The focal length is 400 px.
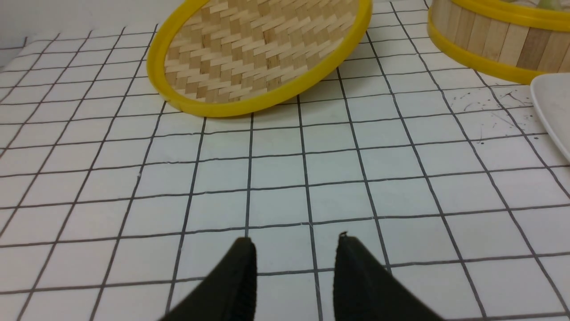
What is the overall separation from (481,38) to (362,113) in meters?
0.148

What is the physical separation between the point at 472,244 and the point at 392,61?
25.3 centimetres

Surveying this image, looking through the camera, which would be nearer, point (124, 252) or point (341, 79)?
point (124, 252)

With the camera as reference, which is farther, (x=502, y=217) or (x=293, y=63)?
(x=293, y=63)

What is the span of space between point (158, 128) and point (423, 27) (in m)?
0.353

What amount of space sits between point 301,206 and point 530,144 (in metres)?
0.207

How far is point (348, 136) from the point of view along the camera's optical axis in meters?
0.372

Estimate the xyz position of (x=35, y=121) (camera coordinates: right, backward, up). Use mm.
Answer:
(-264, -425, 47)

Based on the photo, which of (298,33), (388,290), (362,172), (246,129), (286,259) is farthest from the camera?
(298,33)

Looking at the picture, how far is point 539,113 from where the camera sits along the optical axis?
0.340m

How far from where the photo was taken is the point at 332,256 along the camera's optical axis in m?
0.280

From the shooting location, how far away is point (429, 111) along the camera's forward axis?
1.280 ft

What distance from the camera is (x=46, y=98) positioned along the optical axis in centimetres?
45.7

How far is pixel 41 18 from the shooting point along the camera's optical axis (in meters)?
0.571

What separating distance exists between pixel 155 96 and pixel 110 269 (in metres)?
0.220

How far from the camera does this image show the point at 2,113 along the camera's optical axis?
1.444 feet

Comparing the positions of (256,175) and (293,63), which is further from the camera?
(293,63)

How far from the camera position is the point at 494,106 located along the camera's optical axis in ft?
1.275

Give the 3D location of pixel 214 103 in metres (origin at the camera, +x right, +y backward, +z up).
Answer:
(-0.073, -0.409, 0.064)

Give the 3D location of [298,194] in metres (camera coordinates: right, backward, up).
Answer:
(0.009, -0.324, -0.023)

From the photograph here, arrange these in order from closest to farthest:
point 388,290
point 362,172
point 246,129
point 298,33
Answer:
1. point 388,290
2. point 362,172
3. point 246,129
4. point 298,33

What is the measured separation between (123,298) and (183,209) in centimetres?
8.0

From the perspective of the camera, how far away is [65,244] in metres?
0.303
